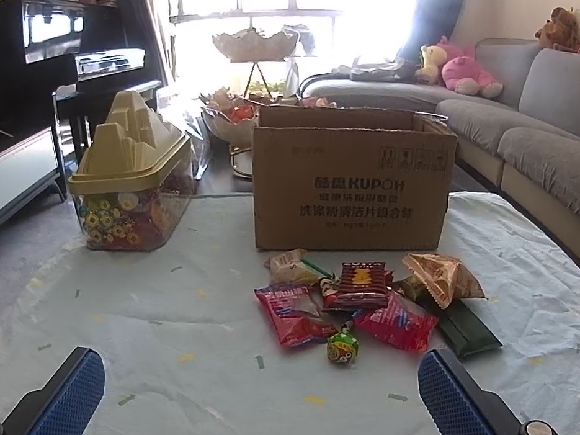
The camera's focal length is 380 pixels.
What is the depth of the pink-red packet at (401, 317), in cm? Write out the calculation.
True size ≈ 4.2 cm
Opposite edges: (385, 344), (411, 302)
Apparent size = √((411 - 385)² + (344 - 302)²) = 49 px
Distance from the camera = focal length × true size / apparent size = 380 × 4.2 / 49 = 32.6 cm
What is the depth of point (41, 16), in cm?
149.4
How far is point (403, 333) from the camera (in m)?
0.296
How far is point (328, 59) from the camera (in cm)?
406.7
